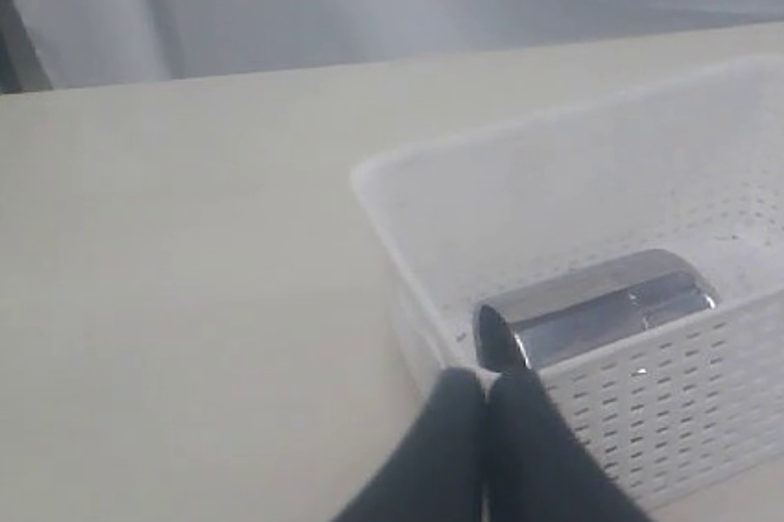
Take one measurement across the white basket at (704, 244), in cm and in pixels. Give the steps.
Real size ≈ 16.8 cm
Endpoints: (661, 84), (762, 458)
Apparent size = √((762 - 661)² + (458 - 84)²) = 387 px
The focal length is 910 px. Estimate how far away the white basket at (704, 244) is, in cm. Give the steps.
Distance = focal length · real size / apparent size = 910 · 16.8 / 387 = 39.5 cm
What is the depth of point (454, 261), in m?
0.41
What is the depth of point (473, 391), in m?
0.11
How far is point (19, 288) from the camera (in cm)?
46.2
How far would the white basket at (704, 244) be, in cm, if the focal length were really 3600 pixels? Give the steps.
Distance = focal length · real size / apparent size = 3600 · 16.8 / 387 = 156.3 cm
